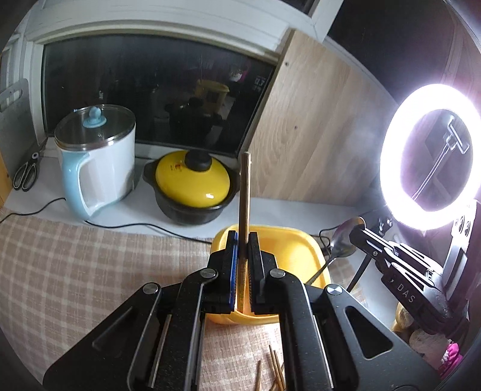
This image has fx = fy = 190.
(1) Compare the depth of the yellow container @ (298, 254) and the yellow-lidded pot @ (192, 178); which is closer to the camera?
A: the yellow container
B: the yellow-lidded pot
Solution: A
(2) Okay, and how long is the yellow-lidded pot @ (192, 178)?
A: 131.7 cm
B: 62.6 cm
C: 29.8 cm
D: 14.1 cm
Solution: D
